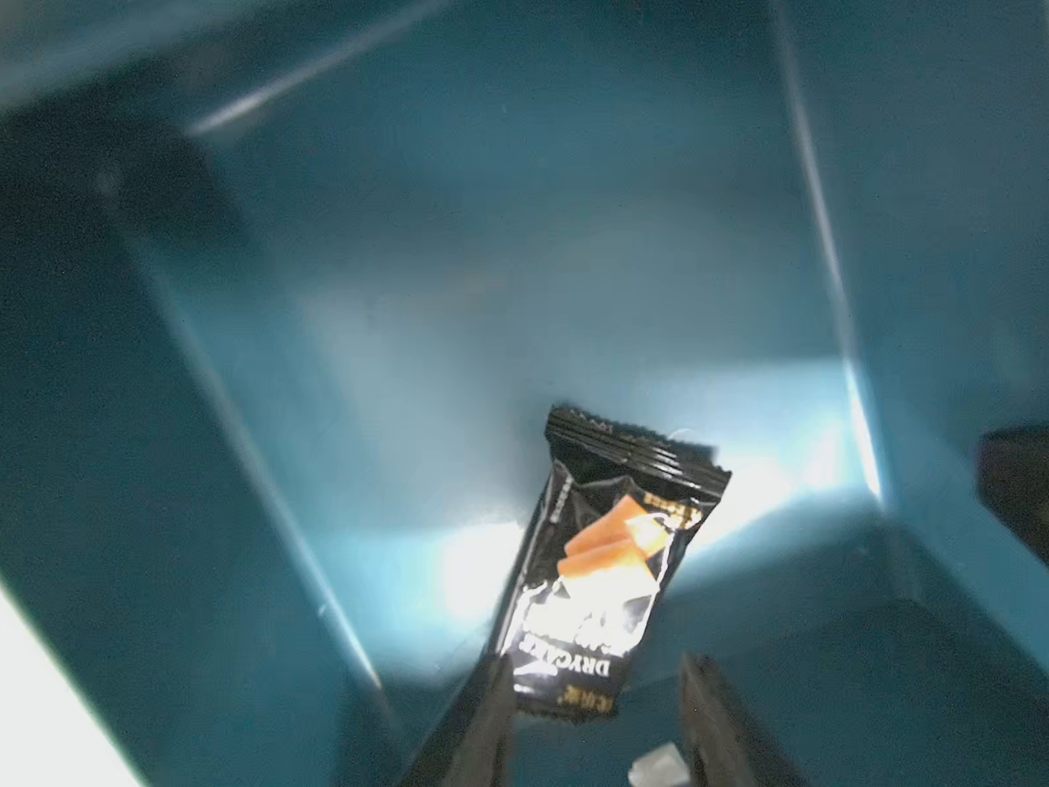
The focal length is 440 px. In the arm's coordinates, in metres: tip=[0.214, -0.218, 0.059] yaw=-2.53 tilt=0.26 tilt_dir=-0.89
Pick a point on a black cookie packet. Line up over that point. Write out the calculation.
Black cookie packet: pixel (632, 493)
Where the gripper would land: (583, 560)
Gap right in the image ≈ 0.015 m
Gap up in the image ≈ 0.019 m
Image right, in the arm's axes = (cos(yaw), sin(yaw)) = (cos(-2.53), sin(-2.53)) = (-0.819, -0.574)
Image up, in the arm's axes = (-sin(yaw), cos(yaw)) = (0.574, -0.819)
Move = gap right × image right + gap up × image up = 0.015 × (-0.819, -0.574) + 0.019 × (0.574, -0.819) = (-0.001, -0.024) m
Goal = tip + move = (0.214, -0.218) + (-0.001, -0.024) = (0.213, -0.242) m
Distance to move = √((-0.001)² + (-0.024)²) = 0.024 m
Already lined up (within 0.02 m)? 0.024 ≥ 0.02, so no
